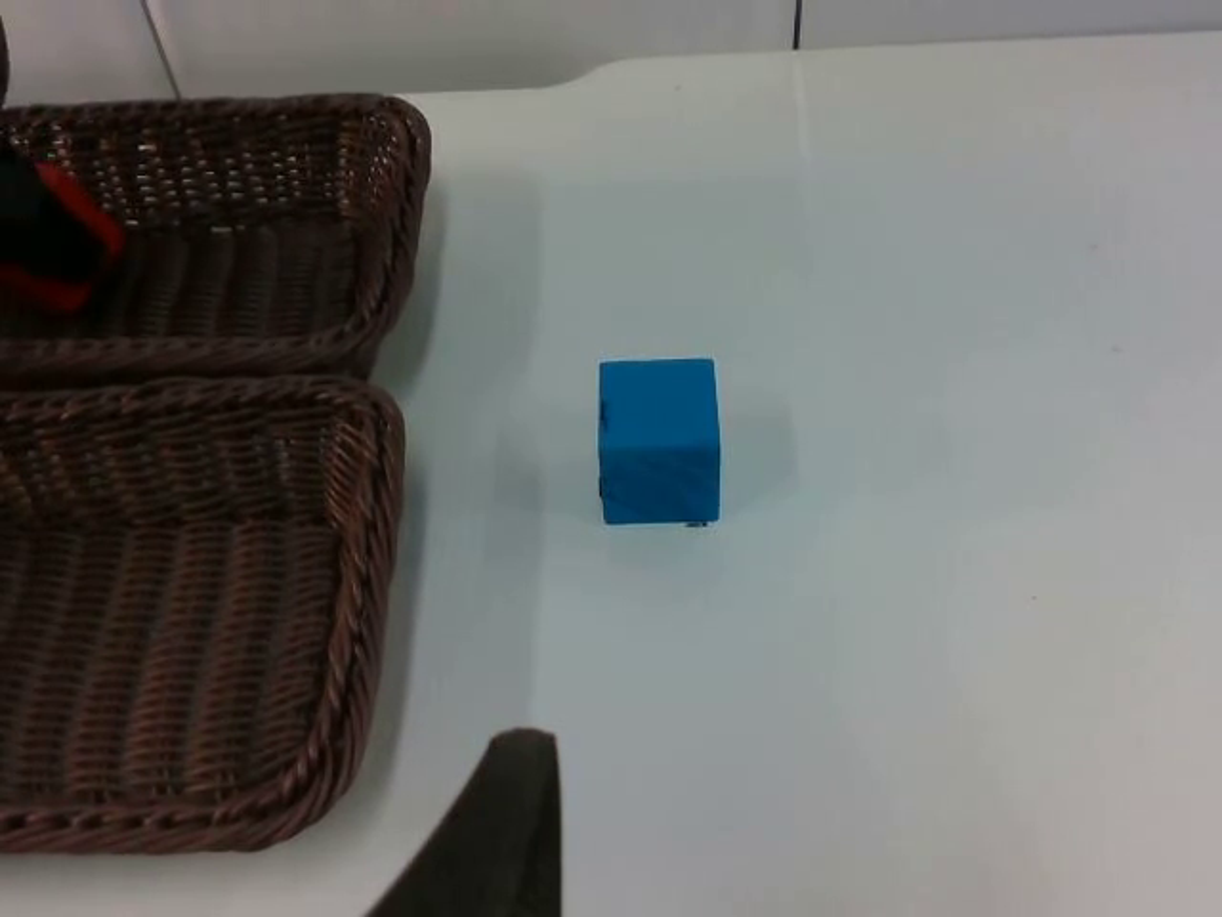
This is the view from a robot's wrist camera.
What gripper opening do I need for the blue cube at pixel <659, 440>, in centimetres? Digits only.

4.8

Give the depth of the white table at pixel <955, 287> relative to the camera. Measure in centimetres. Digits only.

56.9

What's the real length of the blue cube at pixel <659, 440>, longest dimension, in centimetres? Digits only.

6.7

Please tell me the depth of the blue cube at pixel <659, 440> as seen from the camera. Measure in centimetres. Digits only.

45.2

